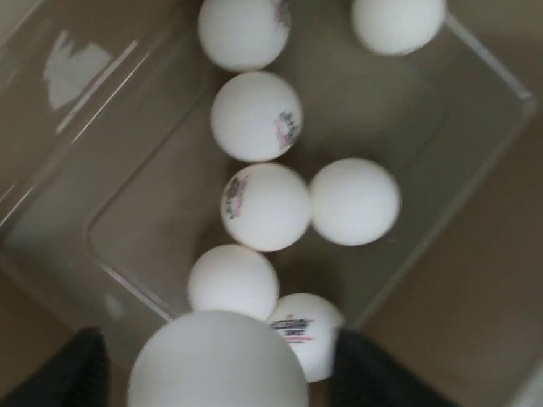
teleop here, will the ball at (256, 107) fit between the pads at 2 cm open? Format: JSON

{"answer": false}

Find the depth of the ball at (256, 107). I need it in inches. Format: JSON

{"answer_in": 9.3}

